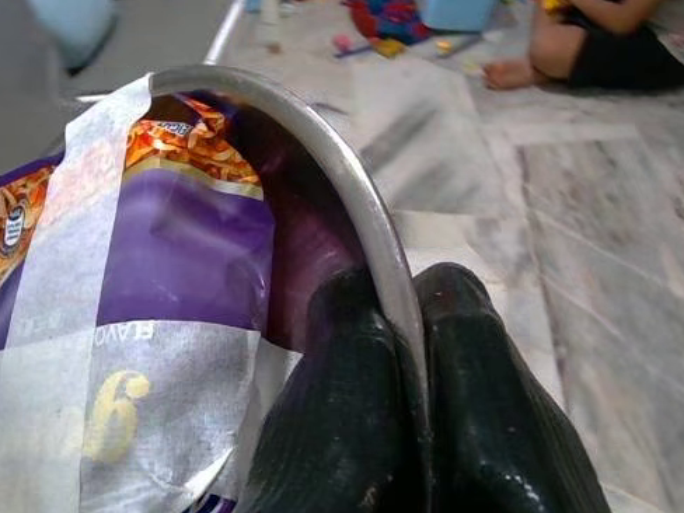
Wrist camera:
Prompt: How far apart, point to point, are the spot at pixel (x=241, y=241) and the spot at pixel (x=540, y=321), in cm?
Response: around 97.0 cm

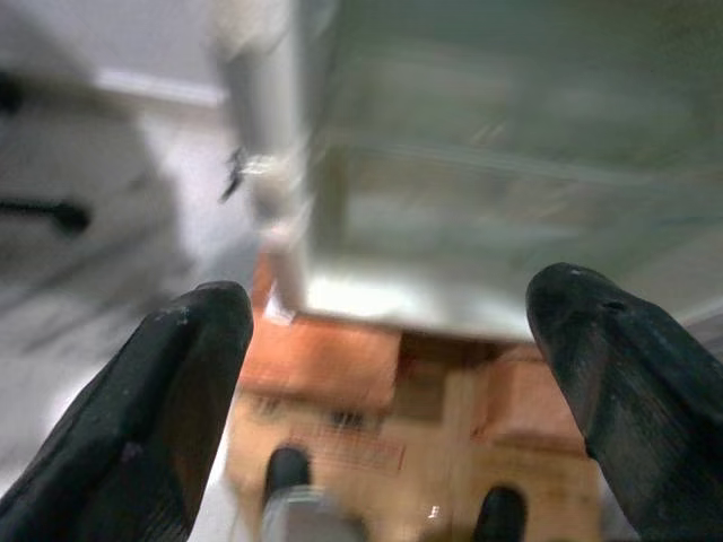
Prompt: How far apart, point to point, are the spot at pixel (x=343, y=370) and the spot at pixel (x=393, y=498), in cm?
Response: around 24.9 cm

